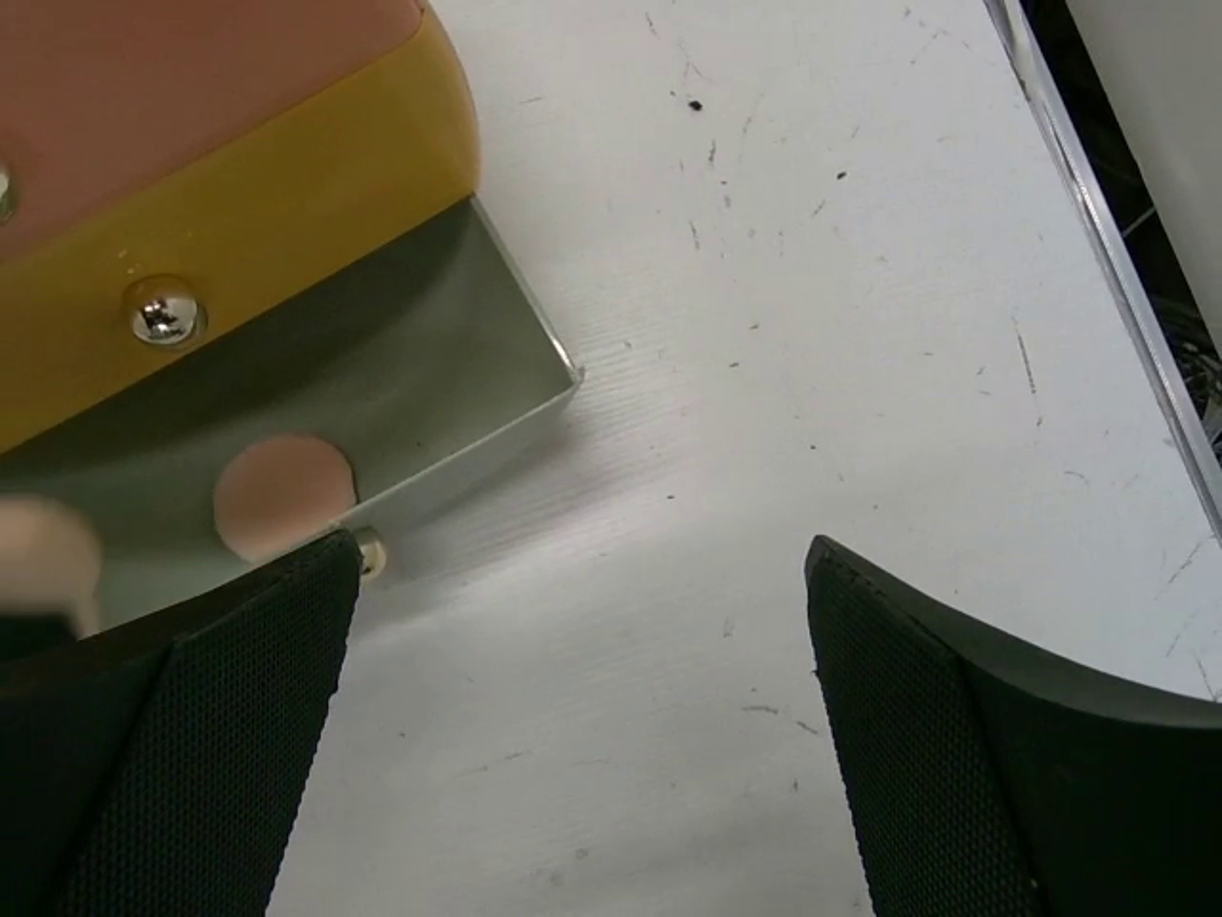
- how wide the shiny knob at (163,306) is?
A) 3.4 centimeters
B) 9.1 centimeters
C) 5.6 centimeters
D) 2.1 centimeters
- D) 2.1 centimeters
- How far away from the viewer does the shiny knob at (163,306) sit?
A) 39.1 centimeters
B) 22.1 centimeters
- B) 22.1 centimeters
